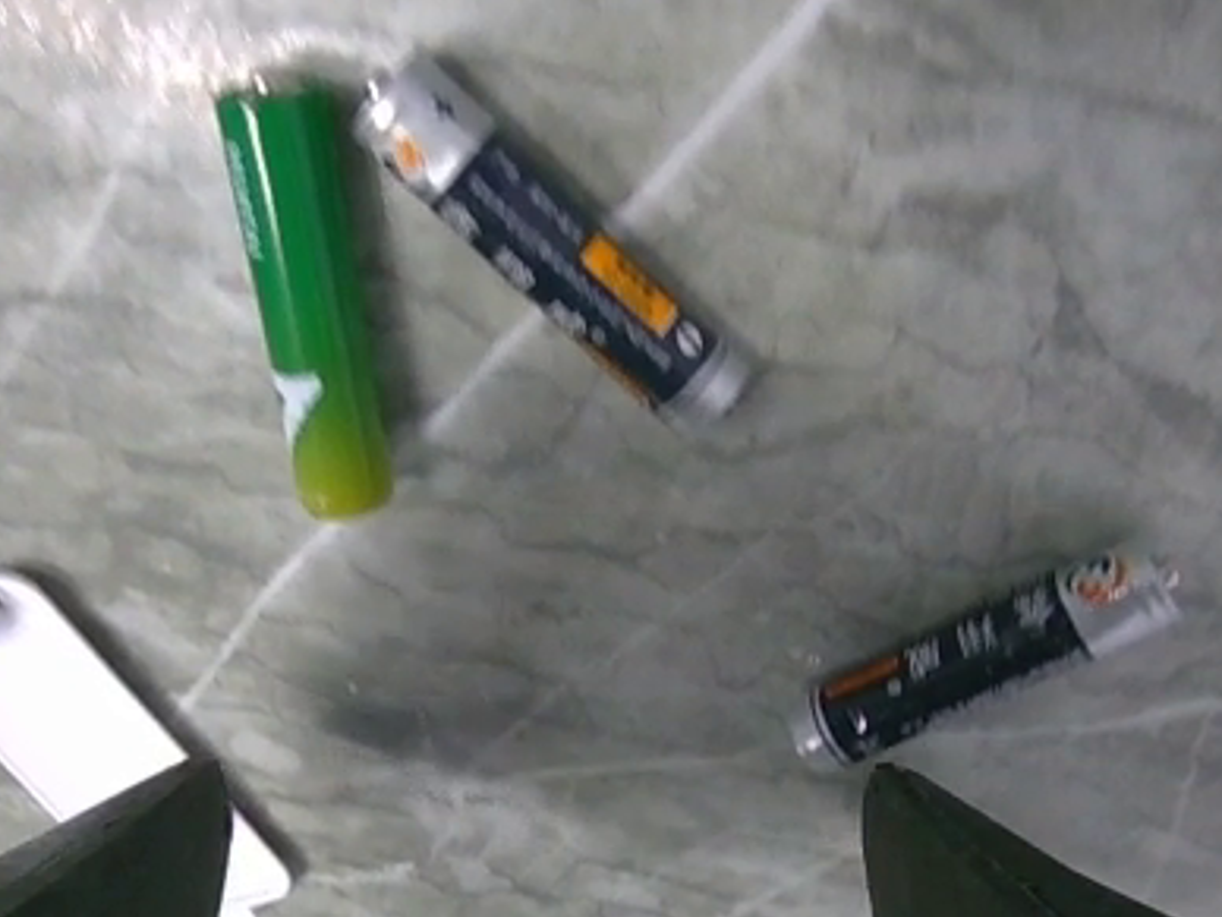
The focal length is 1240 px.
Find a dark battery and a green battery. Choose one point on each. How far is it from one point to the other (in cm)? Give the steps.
Dark battery: pixel (1110, 600), depth ≈ 12.6 cm
Green battery: pixel (278, 127), depth ≈ 11.1 cm
Offset in the image plane ≈ 9.1 cm
Depth offset = 12.6 - 11.1 = 1.5 cm
Straight-line distance = sqrt(offset in the image plane^2 + depth offset^2) = sqrt(9.1^2 + 1.5^2) = 9.2 cm
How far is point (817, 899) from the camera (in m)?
0.165
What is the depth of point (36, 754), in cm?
17.3
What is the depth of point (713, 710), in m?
0.150
